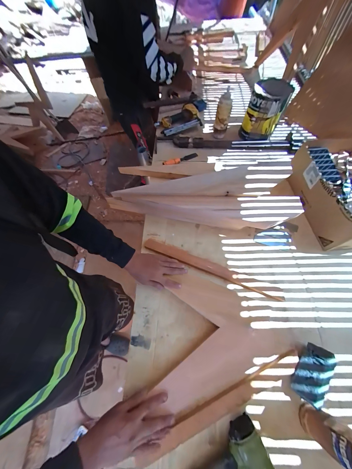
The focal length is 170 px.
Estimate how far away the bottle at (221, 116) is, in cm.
79.6
